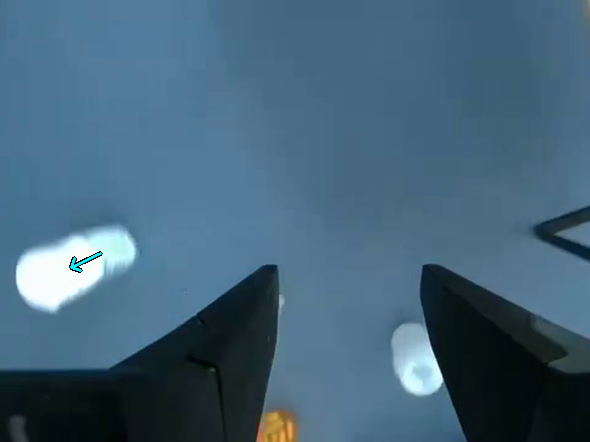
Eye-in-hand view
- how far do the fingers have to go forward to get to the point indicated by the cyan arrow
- About 0.152 m
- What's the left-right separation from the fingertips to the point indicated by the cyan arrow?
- 0.187 m left
